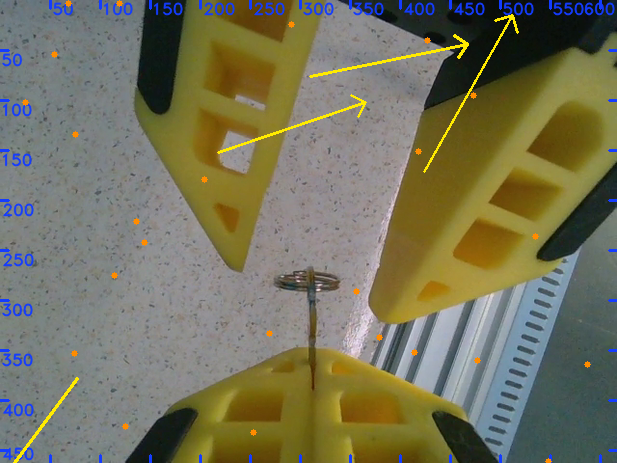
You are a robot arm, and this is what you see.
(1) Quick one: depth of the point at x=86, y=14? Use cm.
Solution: 28.4
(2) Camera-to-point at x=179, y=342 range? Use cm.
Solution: 29.9
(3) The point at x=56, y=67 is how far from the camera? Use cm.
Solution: 28.2
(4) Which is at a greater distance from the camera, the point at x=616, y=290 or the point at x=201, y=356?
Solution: point at x=616, y=290
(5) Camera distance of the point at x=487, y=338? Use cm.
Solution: 32.9
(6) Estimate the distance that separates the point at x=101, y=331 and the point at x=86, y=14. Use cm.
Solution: 24.4
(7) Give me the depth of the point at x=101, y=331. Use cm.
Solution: 29.2
